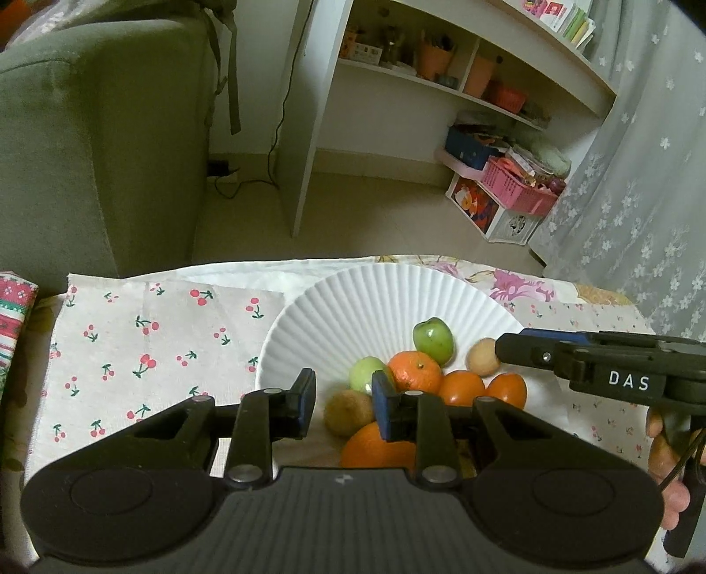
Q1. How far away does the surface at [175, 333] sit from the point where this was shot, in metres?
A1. 0.206 m

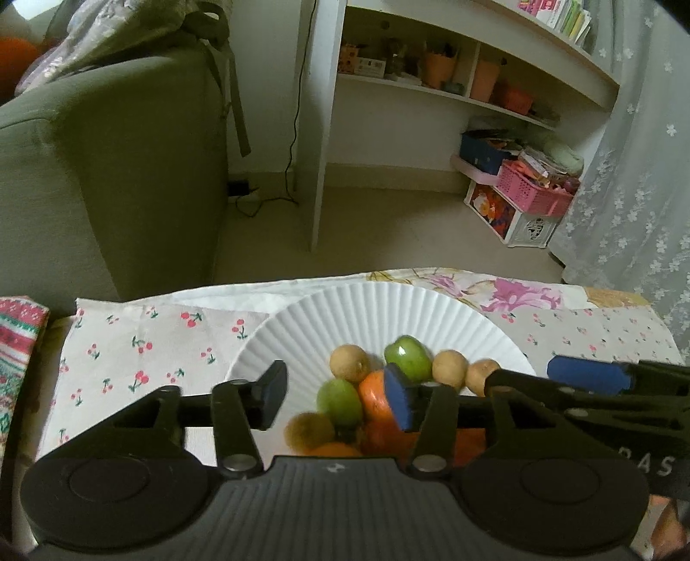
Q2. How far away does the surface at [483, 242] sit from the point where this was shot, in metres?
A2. 1.035 m

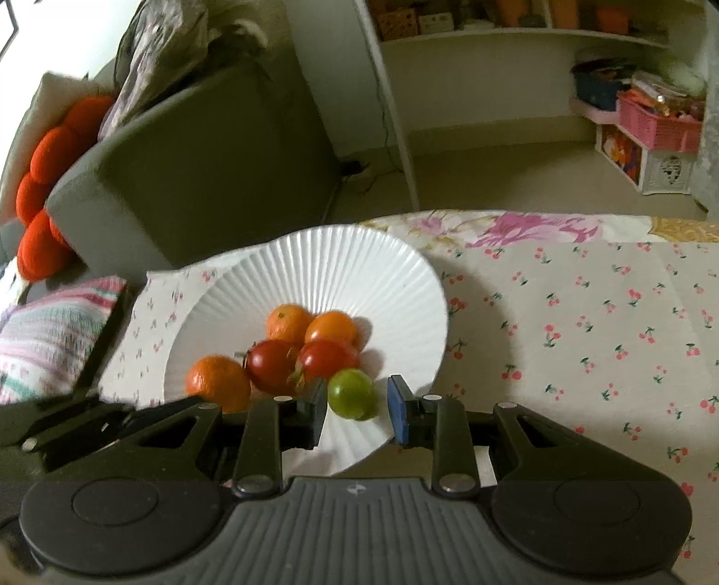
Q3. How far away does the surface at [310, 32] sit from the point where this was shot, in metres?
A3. 0.804 m

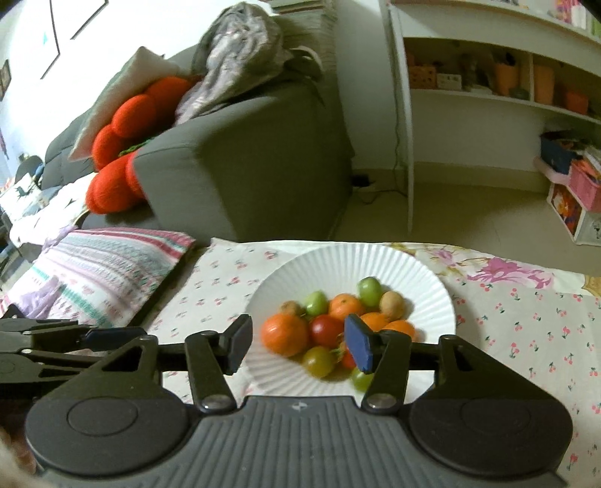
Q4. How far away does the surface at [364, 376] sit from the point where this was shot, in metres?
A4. 0.204 m

